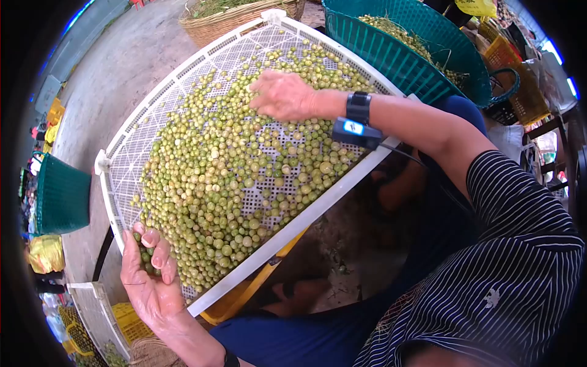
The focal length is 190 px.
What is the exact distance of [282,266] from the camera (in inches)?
25.15

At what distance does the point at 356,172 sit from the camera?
323 millimetres

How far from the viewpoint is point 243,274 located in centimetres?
30.1

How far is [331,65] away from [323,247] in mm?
579

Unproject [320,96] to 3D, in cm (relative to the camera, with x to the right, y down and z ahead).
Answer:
(2.5, -16.3, 28.3)

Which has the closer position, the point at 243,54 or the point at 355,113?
the point at 355,113

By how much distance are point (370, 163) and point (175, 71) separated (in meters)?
0.600

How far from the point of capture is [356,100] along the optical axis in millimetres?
250

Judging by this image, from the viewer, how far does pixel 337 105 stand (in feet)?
0.906

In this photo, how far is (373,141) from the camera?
249mm

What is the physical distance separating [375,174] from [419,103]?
0.447 metres

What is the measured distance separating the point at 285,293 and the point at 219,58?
2.520 feet

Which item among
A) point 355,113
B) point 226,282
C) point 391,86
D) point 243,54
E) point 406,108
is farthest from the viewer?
point 243,54

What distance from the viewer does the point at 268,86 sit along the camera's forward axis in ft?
0.935

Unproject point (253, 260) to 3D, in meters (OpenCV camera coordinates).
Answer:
(-0.088, 0.114, 0.302)

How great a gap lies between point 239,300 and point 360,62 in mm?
624

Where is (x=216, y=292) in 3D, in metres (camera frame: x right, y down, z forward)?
(-0.163, 0.183, 0.288)

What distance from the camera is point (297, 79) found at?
0.289 metres

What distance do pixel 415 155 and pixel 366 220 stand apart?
1.049 ft

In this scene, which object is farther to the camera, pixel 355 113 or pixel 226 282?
pixel 226 282

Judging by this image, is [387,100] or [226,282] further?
[226,282]

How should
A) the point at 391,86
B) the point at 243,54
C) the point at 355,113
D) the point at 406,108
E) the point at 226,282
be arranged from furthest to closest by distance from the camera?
1. the point at 243,54
2. the point at 391,86
3. the point at 226,282
4. the point at 355,113
5. the point at 406,108

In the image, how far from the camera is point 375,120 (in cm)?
25.5
